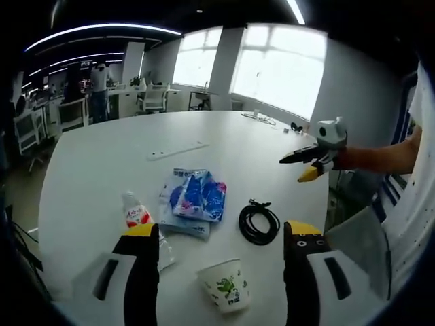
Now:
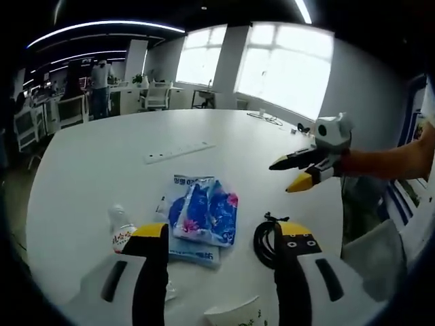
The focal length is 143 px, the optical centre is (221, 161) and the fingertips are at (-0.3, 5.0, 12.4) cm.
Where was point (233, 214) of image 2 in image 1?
[222, 198]
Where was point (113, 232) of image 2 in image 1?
[126, 210]
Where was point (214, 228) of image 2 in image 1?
[206, 208]
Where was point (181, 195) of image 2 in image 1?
[180, 184]
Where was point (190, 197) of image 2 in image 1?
[187, 185]
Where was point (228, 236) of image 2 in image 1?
[217, 214]
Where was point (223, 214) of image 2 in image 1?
[214, 198]
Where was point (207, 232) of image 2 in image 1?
[199, 208]
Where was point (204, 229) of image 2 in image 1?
[197, 206]
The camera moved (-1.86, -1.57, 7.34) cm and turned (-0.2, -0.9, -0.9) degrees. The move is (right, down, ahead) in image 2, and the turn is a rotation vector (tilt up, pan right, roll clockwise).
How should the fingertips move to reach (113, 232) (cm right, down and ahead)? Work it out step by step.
In image 1: (126, 210)
Lens distortion: too large to triangulate
Depth by eye ≈ 14.2 cm
Right of the camera ≈ -15.4 cm
Down from the camera ≈ 10.1 cm
From the fingertips = (right, down, depth) - fingertips = (-15.4, 10.1, 14.2) - (-0.3, 5.0, 12.4) = (-15.1, 5.1, 1.8) cm
Between the fingers? no
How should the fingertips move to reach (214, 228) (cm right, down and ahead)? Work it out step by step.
In image 1: (206, 208)
Lens distortion: too large to triangulate
Depth by eye ≈ 22.9 cm
Right of the camera ≈ -1.2 cm
Down from the camera ≈ 11.6 cm
From the fingertips = (right, down, depth) - fingertips = (-1.2, 11.6, 22.9) - (-0.3, 5.0, 12.4) = (-0.9, 6.6, 10.5) cm
Between the fingers? no
